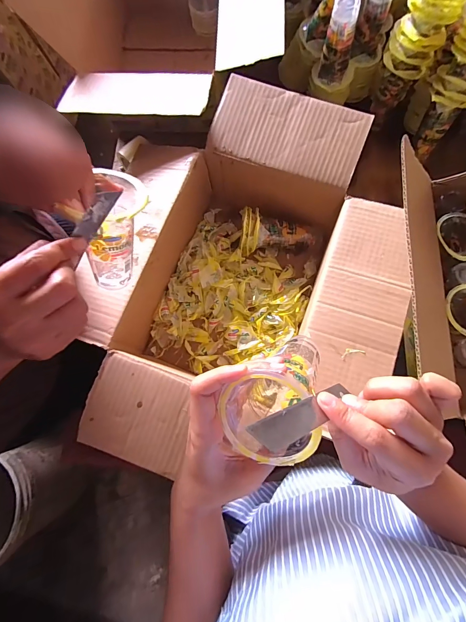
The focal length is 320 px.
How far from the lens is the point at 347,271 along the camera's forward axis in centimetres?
42.2

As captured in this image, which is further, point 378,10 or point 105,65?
point 105,65

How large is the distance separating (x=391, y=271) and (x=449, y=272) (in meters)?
0.094

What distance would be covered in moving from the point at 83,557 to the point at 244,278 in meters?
1.139

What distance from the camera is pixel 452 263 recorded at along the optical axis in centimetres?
42.2

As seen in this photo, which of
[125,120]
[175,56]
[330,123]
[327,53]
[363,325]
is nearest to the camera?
[363,325]

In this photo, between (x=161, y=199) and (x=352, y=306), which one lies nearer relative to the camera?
(x=352, y=306)

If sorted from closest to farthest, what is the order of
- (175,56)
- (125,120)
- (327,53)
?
1. (327,53)
2. (125,120)
3. (175,56)

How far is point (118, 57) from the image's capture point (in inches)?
28.34

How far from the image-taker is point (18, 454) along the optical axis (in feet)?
3.008

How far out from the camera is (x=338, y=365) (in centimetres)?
39.3

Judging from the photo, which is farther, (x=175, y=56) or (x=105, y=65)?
(x=175, y=56)

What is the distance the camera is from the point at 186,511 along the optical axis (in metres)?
0.252

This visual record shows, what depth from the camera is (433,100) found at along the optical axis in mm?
484

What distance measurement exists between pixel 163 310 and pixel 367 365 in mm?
323

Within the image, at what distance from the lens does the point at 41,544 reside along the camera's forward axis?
104.8 cm

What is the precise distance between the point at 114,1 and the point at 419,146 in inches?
27.59

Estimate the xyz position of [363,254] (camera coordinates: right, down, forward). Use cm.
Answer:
(18.2, -7.9, 42.5)

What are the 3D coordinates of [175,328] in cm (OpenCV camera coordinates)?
(-9.0, 2.7, 51.8)

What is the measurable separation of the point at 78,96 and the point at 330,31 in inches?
16.38

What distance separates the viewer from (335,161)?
45.3 cm

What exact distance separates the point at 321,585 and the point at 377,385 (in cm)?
13.7

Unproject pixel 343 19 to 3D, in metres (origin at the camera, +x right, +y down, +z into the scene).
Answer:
(0.174, -0.455, 0.474)
